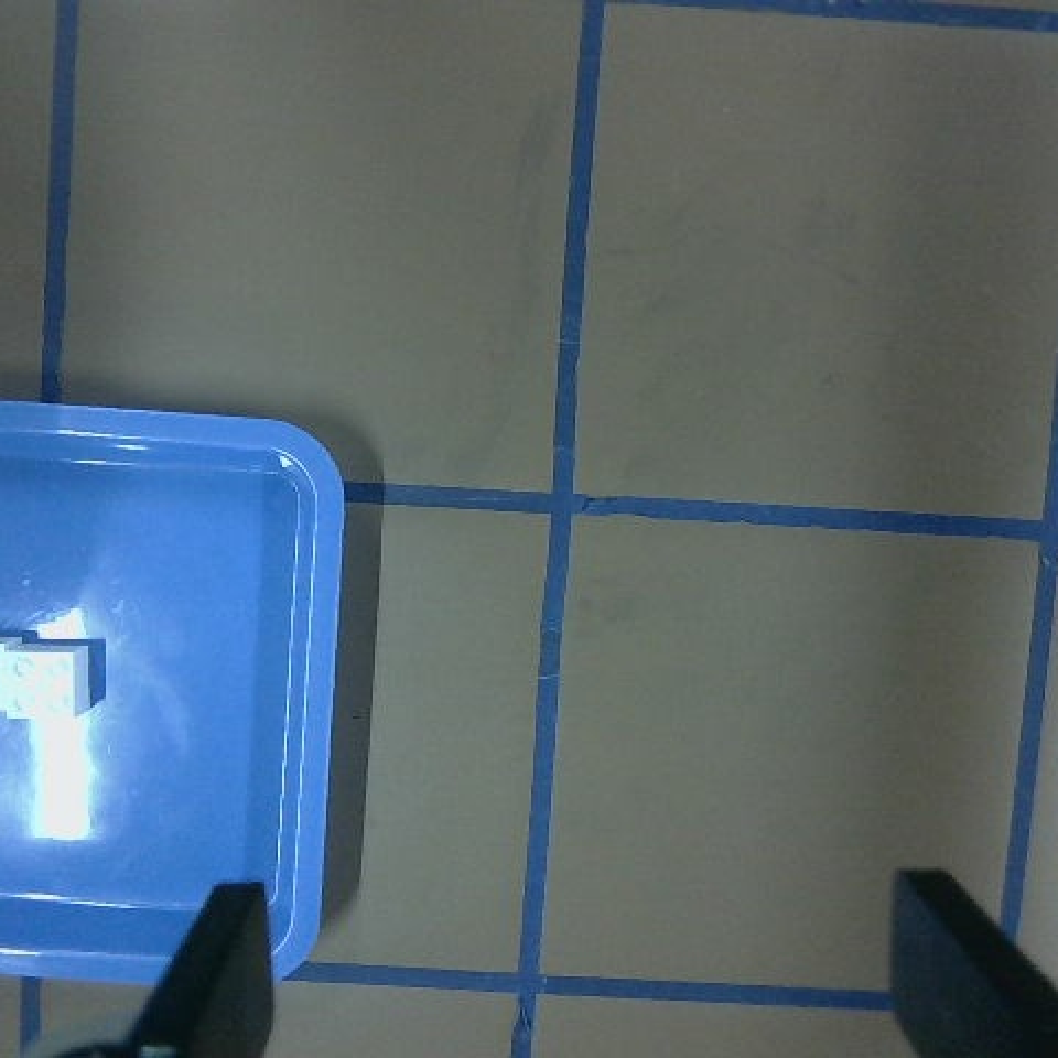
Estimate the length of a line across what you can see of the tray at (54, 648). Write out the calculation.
True size ≈ 26.5 cm
Edge pixels: (36, 974), (68, 407)
Size in pixels = √((68 - 36)² + (974 - 407)²) = 568 px
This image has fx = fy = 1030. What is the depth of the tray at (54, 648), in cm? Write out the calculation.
Distance = focal length × true size / size in pixels = 1030 × 26.5 / 568 = 48.1 cm
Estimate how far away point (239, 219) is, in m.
0.484
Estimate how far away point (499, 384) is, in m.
0.491
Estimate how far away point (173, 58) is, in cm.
47.9
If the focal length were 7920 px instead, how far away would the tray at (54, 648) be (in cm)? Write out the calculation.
Distance = focal length × true size / size in pixels = 7920 × 26.5 / 568 = 369.5 cm
